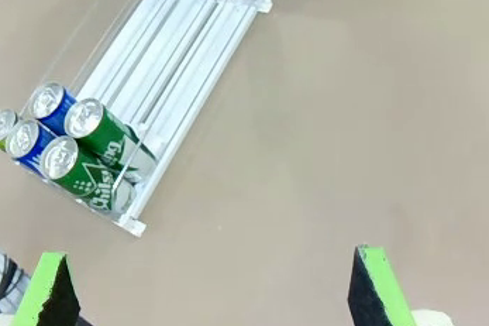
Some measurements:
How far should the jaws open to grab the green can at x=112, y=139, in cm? around 4.9 cm
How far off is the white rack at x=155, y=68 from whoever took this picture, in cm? around 75.5 cm
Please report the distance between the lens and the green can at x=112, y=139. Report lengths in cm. around 57.5 cm
